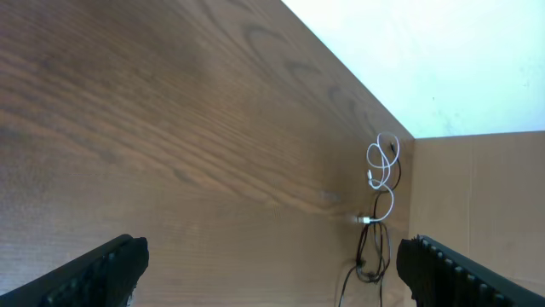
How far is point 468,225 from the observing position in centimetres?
82.0

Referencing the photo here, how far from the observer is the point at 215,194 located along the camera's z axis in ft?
1.237

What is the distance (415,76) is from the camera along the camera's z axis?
25.27 inches

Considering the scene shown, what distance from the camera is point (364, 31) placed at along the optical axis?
533 mm

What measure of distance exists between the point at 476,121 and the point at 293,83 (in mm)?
617

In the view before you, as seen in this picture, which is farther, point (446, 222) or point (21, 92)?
point (446, 222)

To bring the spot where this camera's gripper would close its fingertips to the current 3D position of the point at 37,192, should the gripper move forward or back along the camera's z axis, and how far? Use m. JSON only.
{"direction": "forward", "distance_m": 0.147}

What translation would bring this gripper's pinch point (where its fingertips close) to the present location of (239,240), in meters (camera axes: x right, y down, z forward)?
(-0.050, 0.093, 0.309)

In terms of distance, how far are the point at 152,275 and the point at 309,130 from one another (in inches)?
14.06

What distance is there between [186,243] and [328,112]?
38.7 centimetres

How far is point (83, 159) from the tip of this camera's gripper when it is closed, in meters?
0.255

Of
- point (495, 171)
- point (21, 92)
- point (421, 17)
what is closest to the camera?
point (21, 92)

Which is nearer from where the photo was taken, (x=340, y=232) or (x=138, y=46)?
(x=138, y=46)

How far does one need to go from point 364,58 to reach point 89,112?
1.771 feet

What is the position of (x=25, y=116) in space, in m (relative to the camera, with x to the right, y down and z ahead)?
(-0.217, -0.033, 0.238)

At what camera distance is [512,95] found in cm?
64.5

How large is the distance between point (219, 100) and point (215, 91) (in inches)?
0.49

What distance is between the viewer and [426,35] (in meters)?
0.513

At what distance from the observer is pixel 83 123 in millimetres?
269

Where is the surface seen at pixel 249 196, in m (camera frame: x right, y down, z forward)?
(-0.037, 0.065, 0.422)

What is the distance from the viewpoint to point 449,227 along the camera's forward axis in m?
0.851

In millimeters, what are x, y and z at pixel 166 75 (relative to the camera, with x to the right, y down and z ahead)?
(-130, -94, 332)

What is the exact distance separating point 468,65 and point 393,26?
202mm

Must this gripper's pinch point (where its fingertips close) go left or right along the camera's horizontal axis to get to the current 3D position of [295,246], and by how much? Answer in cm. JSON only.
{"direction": "right", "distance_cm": 3.9}

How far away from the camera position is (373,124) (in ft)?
2.460

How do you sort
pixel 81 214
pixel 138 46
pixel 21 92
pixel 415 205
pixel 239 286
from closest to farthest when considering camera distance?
pixel 21 92
pixel 81 214
pixel 138 46
pixel 239 286
pixel 415 205
